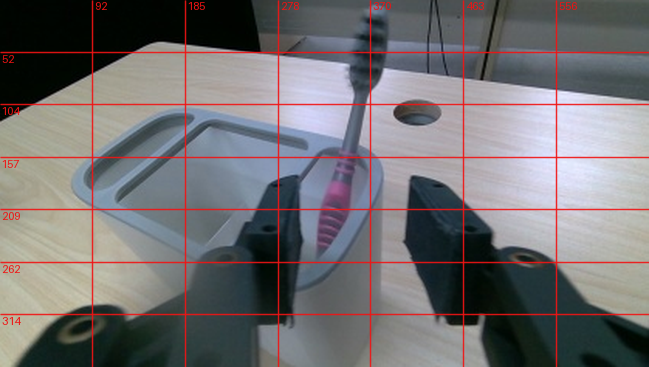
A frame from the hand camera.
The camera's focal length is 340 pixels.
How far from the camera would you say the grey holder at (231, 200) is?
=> Roughly 9 in
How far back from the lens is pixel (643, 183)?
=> Roughly 10 in
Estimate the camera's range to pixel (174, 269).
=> Roughly 6 in
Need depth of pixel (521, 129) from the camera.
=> Roughly 12 in
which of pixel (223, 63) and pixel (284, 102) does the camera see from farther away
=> Pixel (223, 63)
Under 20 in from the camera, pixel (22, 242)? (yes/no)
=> Yes
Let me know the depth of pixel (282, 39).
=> Roughly 80 in
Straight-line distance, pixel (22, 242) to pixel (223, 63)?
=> Roughly 14 in
